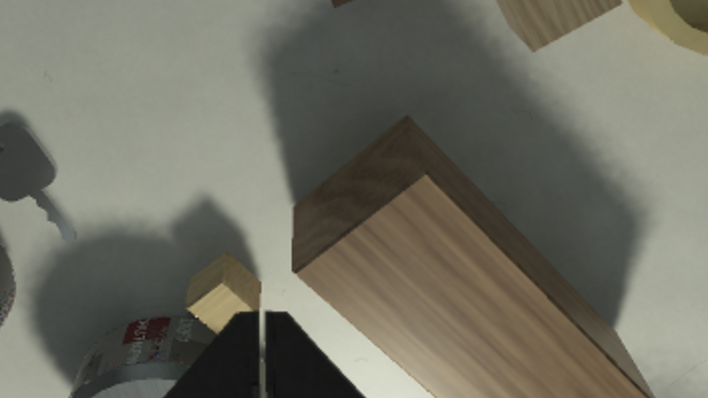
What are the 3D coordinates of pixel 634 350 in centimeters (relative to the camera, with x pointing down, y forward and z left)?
(6.0, 31.3, -11.0)

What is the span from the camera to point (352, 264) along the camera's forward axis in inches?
9.12

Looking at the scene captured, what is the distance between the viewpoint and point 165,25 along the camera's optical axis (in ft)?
0.76

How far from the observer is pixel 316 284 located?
235 mm

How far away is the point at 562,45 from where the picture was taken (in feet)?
0.81

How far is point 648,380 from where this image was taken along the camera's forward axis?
12.64 inches

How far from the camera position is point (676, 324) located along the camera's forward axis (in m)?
0.31

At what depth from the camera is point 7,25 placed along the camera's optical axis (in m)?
0.23

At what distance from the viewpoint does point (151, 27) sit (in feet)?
0.76

